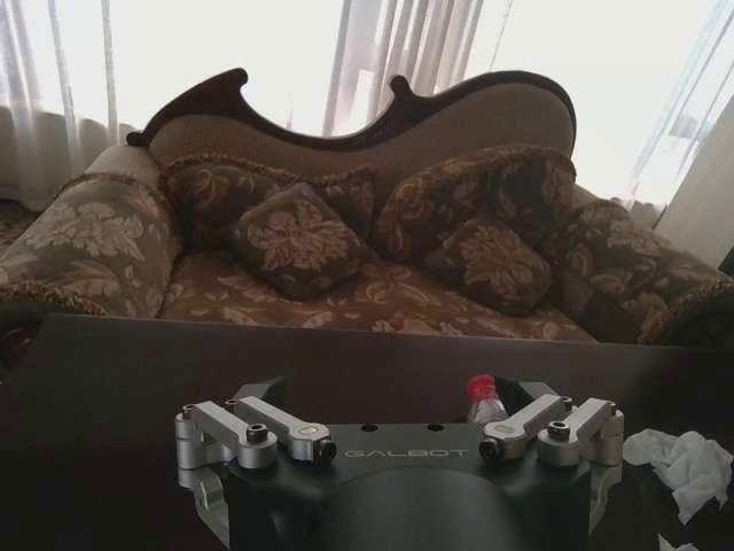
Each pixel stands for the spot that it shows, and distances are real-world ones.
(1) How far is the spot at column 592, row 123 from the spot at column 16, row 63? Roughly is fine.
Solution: Approximately 2.7 m.
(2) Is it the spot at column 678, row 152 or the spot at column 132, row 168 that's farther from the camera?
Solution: It's the spot at column 678, row 152.
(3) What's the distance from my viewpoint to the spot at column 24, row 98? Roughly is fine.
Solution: Maybe 1.8 m.
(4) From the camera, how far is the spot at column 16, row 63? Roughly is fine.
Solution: 1.8 m from the camera.
